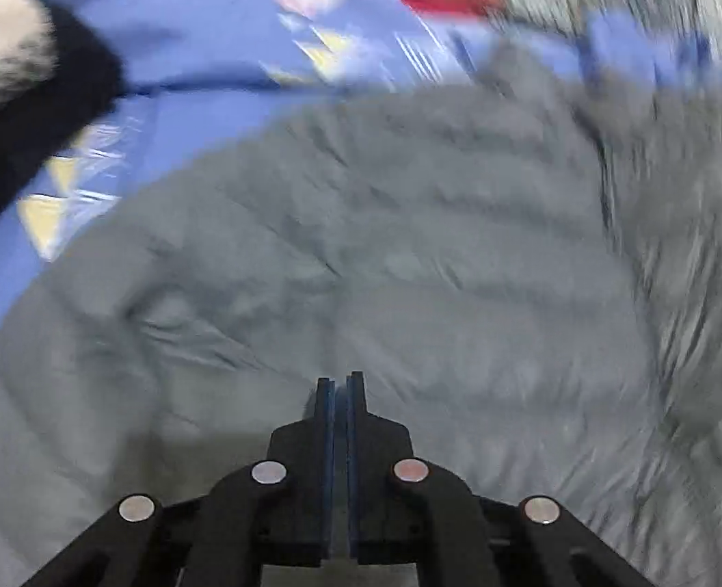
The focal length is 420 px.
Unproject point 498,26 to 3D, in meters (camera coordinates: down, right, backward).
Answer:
(-0.268, 0.143, -0.347)

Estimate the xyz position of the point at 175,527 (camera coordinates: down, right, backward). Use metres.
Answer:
(0.043, -0.033, -0.063)

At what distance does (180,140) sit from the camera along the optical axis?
0.847ft

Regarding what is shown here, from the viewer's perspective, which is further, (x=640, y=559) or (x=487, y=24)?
(x=487, y=24)

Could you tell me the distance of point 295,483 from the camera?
0.08 metres

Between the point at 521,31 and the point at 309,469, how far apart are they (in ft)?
1.46

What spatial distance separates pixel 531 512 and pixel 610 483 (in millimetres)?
145

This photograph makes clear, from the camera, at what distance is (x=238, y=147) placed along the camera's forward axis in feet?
0.70

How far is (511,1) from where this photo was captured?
0.34 m

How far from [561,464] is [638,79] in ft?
1.24

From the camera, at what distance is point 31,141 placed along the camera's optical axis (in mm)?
216

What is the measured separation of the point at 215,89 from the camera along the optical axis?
0.945 ft

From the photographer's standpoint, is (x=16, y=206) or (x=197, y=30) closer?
(x=16, y=206)

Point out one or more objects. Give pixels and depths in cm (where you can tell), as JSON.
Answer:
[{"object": "large grey quilted jacket", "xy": [438, 257]}, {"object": "blue bedsheet", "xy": [197, 11], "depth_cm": 29.1}]

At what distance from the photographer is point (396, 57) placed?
0.31m

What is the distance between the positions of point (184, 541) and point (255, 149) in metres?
0.20

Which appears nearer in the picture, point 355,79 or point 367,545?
point 367,545

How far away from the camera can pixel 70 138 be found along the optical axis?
0.797ft
